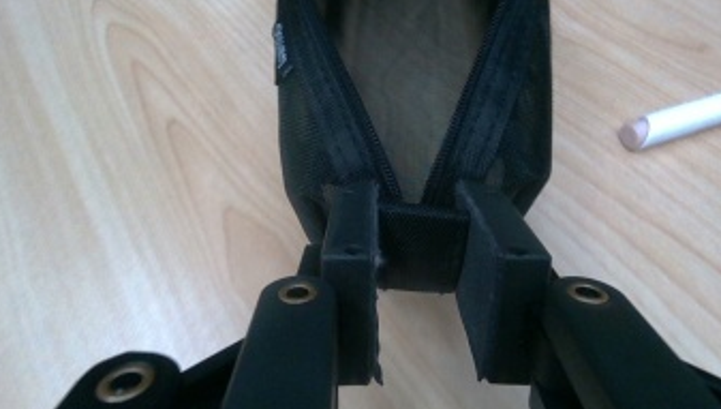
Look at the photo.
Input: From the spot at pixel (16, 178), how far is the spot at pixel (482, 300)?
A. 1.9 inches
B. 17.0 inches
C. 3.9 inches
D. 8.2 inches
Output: D
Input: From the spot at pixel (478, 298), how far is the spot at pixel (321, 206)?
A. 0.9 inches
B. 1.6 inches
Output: B
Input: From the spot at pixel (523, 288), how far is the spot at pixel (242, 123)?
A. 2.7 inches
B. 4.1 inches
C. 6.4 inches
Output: C
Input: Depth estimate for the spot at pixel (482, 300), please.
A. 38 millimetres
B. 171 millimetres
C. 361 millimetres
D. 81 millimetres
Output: D
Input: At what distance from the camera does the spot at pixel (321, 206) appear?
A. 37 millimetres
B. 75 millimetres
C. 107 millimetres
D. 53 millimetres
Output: C
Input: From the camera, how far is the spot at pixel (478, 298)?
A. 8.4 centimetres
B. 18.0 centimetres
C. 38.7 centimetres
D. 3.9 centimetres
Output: A
